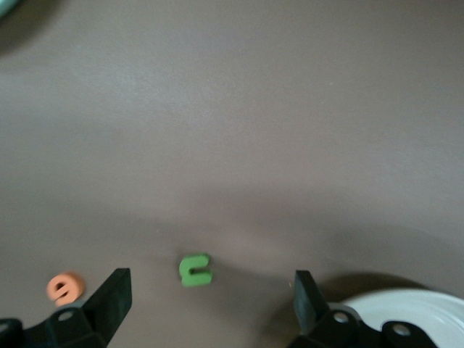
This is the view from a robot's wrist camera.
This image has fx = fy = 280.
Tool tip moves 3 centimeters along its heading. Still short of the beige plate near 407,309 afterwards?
Yes.
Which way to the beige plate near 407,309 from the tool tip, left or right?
Right.
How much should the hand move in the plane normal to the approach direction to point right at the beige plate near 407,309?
14.4 centimeters to the right, then 4.8 centimeters down.
